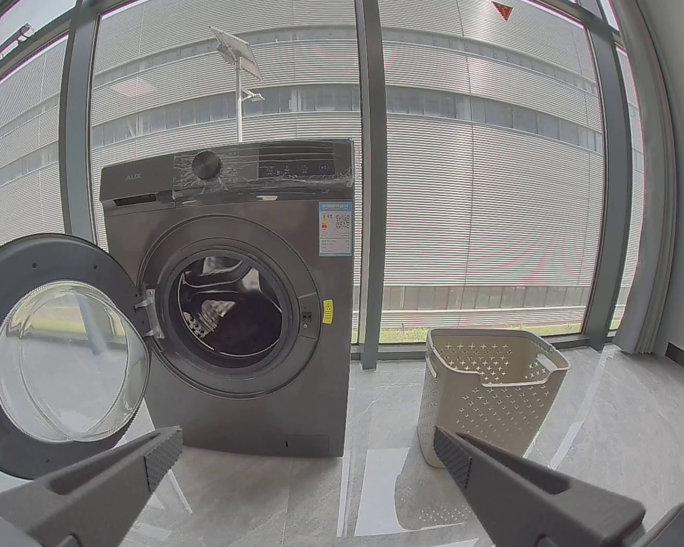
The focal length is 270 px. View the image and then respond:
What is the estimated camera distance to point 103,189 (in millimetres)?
471

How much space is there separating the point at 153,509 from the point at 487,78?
2000 millimetres

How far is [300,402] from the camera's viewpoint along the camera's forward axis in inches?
24.94

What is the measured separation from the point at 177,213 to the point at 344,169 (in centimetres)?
36.0

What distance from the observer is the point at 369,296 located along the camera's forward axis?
3.712 ft

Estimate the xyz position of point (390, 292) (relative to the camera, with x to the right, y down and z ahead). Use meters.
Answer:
(0.226, 0.085, 1.274)

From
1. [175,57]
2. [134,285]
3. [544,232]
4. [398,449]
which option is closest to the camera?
[134,285]

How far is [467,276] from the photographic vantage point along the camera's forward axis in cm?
128.9

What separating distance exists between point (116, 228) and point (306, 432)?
0.714 meters

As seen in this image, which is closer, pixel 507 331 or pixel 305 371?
pixel 305 371

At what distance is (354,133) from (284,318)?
0.917m

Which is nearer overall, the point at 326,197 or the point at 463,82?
the point at 326,197

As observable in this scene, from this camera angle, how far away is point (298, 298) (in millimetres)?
580

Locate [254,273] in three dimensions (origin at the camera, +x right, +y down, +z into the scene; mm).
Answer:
(-197, -1, 595)

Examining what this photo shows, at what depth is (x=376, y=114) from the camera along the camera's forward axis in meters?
0.970

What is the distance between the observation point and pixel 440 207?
3.859 ft

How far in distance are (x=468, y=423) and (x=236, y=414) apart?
613 mm

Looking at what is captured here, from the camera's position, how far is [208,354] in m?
0.629

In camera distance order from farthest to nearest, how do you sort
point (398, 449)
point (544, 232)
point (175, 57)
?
point (544, 232) > point (175, 57) > point (398, 449)

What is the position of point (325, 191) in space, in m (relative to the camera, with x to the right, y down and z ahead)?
(-0.031, -0.161, 0.526)

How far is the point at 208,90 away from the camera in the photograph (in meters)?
1.022

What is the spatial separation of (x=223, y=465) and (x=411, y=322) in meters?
1.031

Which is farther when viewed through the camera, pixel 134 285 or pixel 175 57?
pixel 175 57
